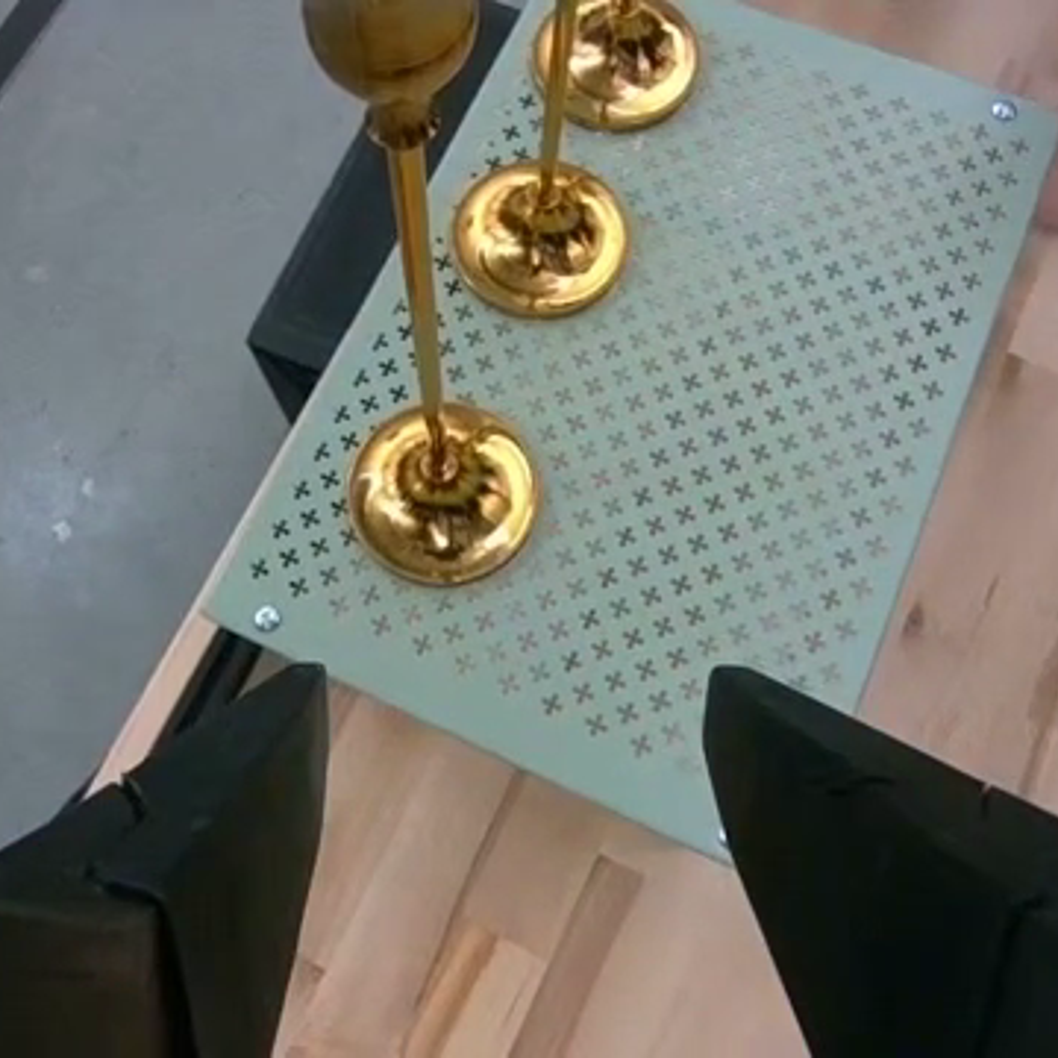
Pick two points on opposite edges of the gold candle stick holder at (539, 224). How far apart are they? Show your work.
True span: about 5.7 cm
Edges: (453, 238), (595, 180)
Span in the image = sqrt((595 - 453)^2 + (238 - 180)^2) = 153 px
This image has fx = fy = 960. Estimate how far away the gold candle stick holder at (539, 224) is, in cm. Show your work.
Distance = focal length * true span / span in the image = 960 * 5.7 / 153 = 35.8 cm
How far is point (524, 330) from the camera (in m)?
0.359
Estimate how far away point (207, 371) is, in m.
1.413
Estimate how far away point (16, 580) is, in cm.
134.9
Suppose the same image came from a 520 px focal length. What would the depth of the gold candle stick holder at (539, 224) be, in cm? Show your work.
Distance = focal length * true span / span in the image = 520 * 5.7 / 153 = 19.4 cm
